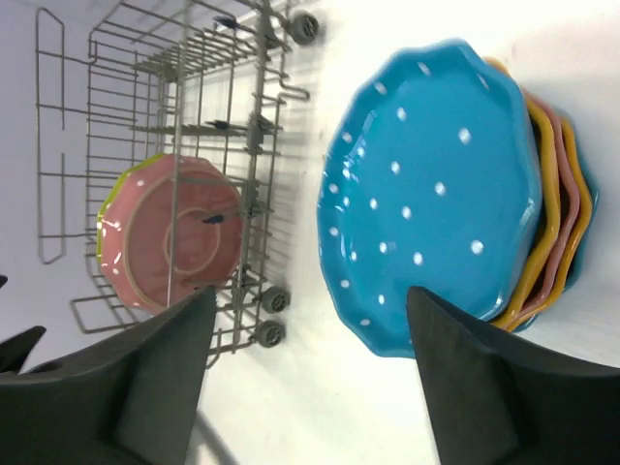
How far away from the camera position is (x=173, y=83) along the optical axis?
28.59 inches

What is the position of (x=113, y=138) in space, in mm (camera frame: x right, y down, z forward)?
(-397, -192, 747)

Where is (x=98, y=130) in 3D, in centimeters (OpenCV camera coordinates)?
(-42.2, -20.5, 73.6)

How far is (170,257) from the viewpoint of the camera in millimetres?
407

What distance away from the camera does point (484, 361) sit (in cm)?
8.0

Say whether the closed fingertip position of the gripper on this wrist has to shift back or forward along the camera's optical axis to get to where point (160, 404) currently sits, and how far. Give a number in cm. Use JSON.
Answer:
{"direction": "back", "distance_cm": 5.5}

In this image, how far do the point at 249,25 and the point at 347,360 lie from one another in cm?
43.9

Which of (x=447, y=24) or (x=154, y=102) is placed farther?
(x=154, y=102)

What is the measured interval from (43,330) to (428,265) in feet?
1.396

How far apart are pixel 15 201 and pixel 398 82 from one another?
32.55 inches

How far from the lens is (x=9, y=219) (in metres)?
0.756

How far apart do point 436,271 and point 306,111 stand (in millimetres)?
307

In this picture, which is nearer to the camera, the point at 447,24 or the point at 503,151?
the point at 503,151

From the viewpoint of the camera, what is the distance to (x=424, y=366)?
12.3 centimetres

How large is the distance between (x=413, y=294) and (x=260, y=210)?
12.51 inches

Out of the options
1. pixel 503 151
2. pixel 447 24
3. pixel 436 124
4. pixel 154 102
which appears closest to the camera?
pixel 503 151

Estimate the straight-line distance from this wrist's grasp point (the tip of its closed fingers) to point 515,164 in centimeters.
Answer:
11.5

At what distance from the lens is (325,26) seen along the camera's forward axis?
1.432 feet

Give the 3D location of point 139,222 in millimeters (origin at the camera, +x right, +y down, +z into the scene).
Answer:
(-177, -13, 384)

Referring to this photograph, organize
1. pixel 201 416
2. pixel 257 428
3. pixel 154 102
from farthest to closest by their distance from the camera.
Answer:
1. pixel 154 102
2. pixel 201 416
3. pixel 257 428

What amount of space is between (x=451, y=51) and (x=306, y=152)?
272 millimetres

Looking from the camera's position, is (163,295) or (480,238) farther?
(163,295)

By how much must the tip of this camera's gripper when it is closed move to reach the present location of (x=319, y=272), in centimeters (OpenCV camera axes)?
(0.7, 2.0, 29.7)

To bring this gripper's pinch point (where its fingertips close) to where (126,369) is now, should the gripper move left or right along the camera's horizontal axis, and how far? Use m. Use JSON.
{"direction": "left", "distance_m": 0.037}

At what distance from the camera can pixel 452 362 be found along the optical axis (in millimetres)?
98

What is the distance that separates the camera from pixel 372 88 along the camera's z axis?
0.883ft

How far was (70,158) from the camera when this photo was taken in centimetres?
72.0
